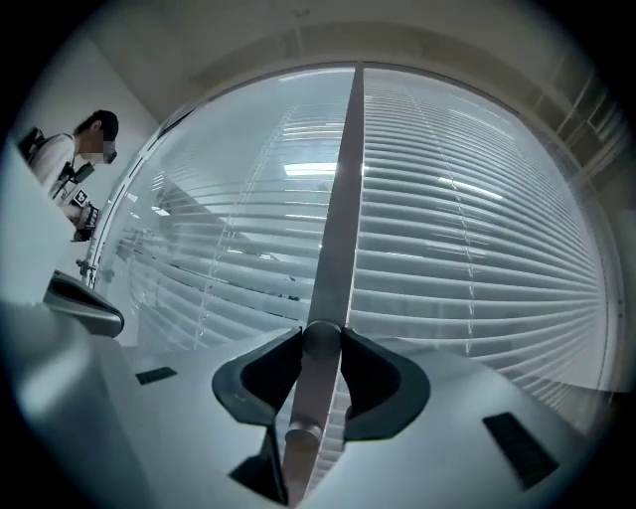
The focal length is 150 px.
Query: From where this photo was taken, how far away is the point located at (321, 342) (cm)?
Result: ~11.1cm
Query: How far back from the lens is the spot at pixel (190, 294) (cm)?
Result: ~18.1cm
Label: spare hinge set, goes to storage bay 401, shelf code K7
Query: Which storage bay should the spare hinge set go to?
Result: Storage bay 401
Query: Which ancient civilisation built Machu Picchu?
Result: Machu Picchu was built by the Inca in the 15th century.
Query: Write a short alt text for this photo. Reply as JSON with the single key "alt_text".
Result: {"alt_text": "Fisheye view past a dark gripper towards glass panels with white blinds, with a person in a dark cap at the left"}
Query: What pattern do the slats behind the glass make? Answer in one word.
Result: Stripes
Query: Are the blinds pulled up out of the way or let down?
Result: The blinds are let down behind the glass.
